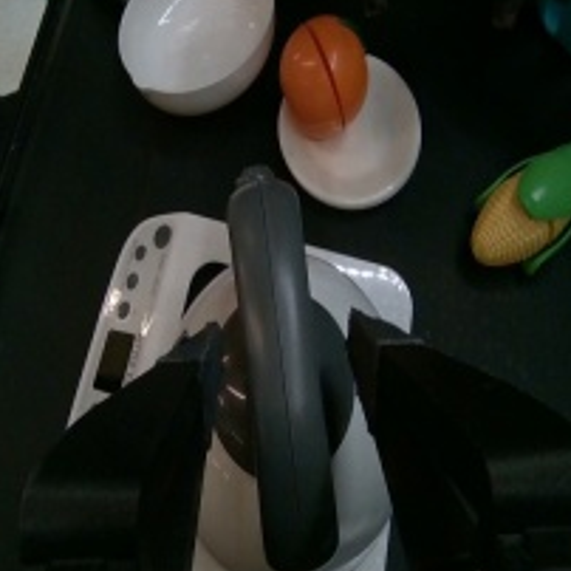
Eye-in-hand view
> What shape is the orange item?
Rounded, like an egg
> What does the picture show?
Black gripper jaws surround a dark grey handled object on a white device with buttons, with a white bowl, an orange toy on a small white dish and a toy corn cob on a dark surface.
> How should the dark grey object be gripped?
Across its long raised handle
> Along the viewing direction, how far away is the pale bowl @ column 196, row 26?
0.325 m
